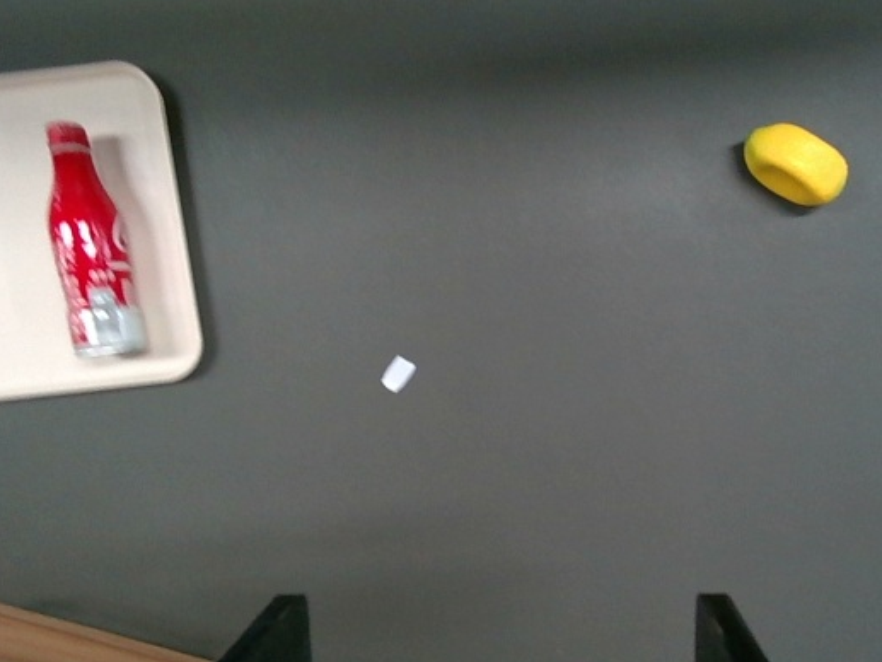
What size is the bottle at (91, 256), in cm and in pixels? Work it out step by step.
True span ≈ 19.2 cm
Edges: (64, 121), (112, 354)
Span in the image = √((112 - 64)² + (354 - 121)²) = 238 px
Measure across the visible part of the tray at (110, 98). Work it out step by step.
True span ≈ 27.7 cm
Edges: (61, 68), (95, 389)
Span in the image = √((95 - 61)² + (389 - 68)²) = 323 px
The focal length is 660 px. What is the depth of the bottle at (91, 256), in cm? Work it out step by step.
Distance = focal length × true span / span in the image = 660 × 19.2 / 238 = 53.2 cm
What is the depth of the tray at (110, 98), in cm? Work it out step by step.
Distance = focal length × true span / span in the image = 660 × 27.7 / 323 = 56.6 cm
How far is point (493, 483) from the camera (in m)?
0.587
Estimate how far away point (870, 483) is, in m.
0.586
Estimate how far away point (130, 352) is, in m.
0.577
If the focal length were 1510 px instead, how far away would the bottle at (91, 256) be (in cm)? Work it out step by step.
Distance = focal length × true span / span in the image = 1510 × 19.2 / 238 = 121.8 cm
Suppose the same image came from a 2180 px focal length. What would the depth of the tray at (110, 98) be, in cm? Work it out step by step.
Distance = focal length × true span / span in the image = 2180 × 27.7 / 323 = 187.0 cm
